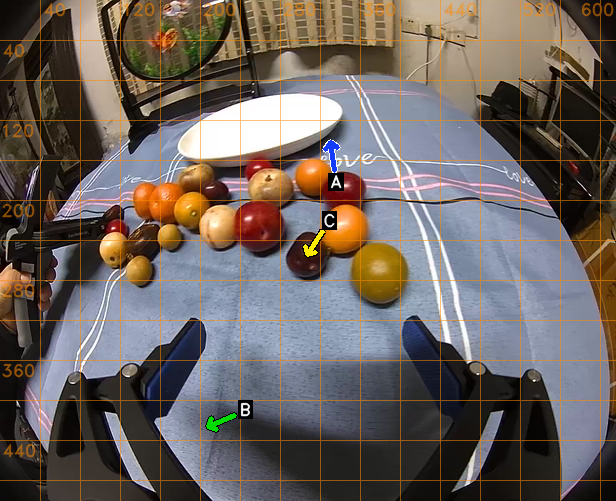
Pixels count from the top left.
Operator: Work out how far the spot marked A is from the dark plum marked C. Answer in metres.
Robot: 0.200 metres
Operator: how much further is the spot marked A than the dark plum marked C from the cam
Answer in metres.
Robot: 0.131 metres
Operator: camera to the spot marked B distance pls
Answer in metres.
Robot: 0.110 metres
